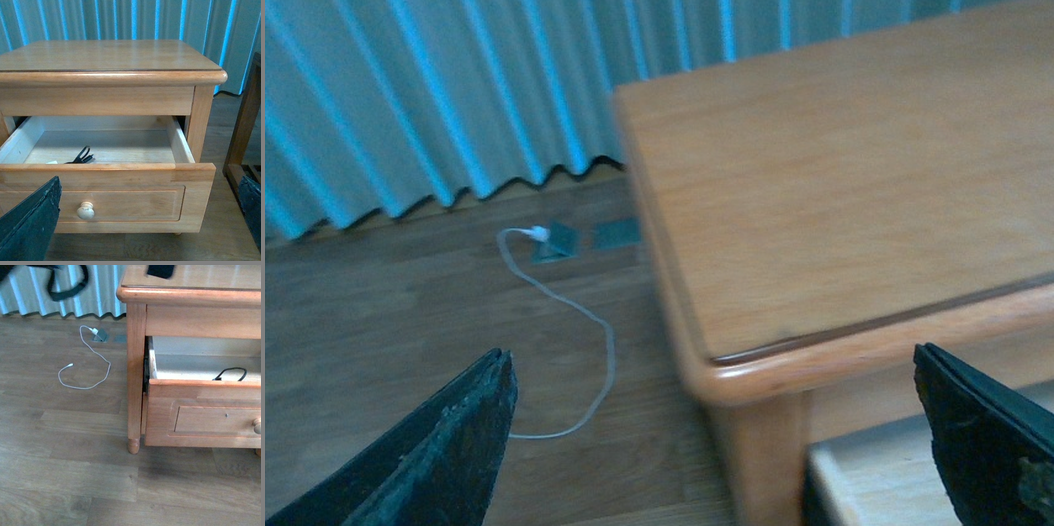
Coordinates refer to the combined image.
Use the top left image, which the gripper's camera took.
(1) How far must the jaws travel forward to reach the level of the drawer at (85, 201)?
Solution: 15.5 cm from the fingertips.
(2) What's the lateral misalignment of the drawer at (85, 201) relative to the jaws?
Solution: Maybe 7.3 cm to the left.
